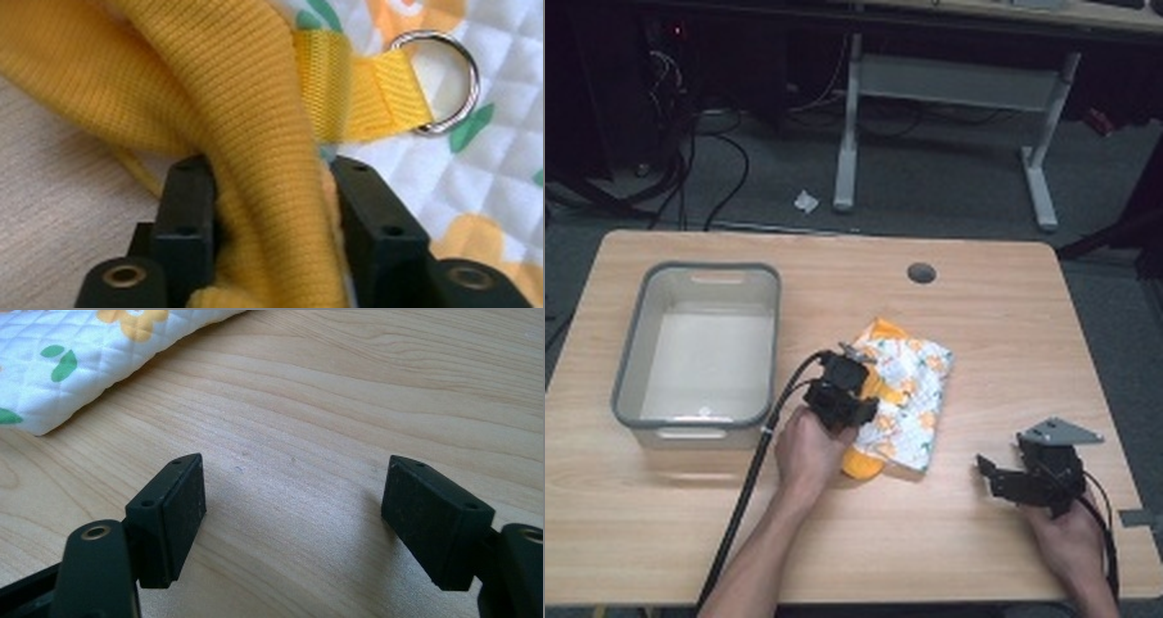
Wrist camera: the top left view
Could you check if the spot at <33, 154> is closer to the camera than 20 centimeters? yes
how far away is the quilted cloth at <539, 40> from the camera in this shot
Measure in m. 0.123
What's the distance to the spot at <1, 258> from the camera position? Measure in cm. 9.8
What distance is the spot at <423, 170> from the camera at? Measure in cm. 12.5
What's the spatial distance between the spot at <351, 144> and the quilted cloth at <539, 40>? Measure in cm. 4.9
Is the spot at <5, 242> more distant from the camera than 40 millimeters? yes
